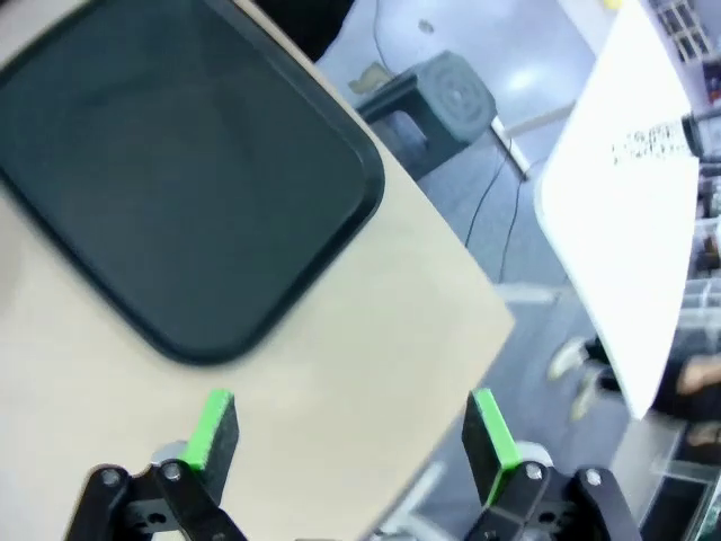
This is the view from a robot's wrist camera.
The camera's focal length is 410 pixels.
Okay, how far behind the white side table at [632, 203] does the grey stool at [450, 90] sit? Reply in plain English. Roughly 14.3 inches farther from the camera.
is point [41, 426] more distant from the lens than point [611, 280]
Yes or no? No.
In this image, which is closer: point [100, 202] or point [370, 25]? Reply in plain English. Going with point [100, 202].
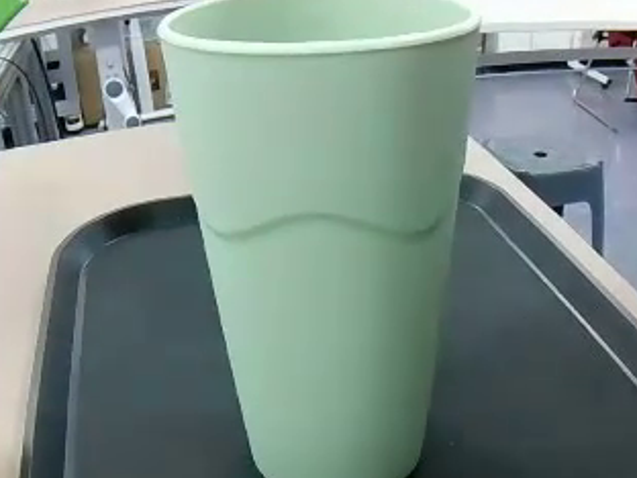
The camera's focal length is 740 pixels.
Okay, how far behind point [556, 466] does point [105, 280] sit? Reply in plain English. Roughly 5.3 inches farther from the camera.
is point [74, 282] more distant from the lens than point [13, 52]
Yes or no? No.
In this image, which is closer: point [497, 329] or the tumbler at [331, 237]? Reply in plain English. Going with the tumbler at [331, 237].
